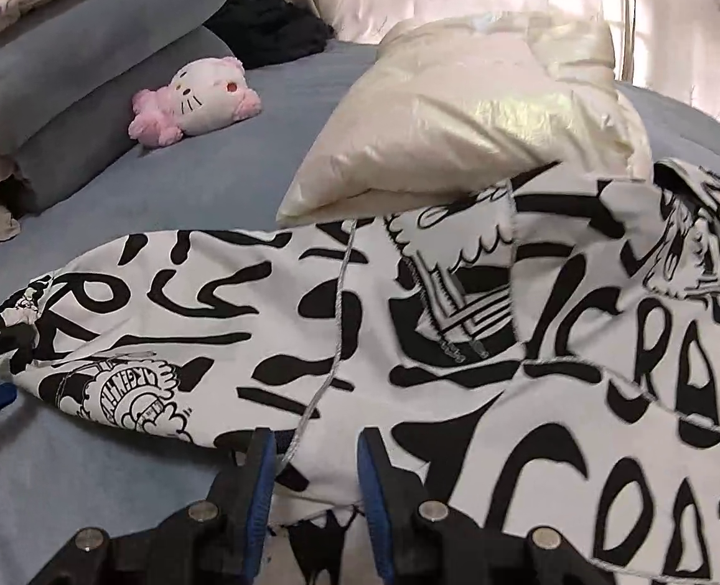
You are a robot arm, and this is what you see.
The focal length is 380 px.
> What's the z-distance of the point at x=205, y=361 from the camera?
(a) 20 cm
(b) 13 cm
(a)
> depth check: the point at x=449, y=328 vs the point at x=226, y=574, which is farther
(a) the point at x=226, y=574
(b) the point at x=449, y=328
(b)
> What's the depth of the point at x=193, y=478 in this frame?
(a) 54 cm
(b) 9 cm
(c) 16 cm
(d) 29 cm
(c)
> Which one's further back, the point at x=495, y=187 or the point at x=219, y=36?
(a) the point at x=495, y=187
(b) the point at x=219, y=36
(b)
> Is distance camera to the point at x=141, y=252 smaller than 20 cm?
(a) No
(b) Yes
(a)
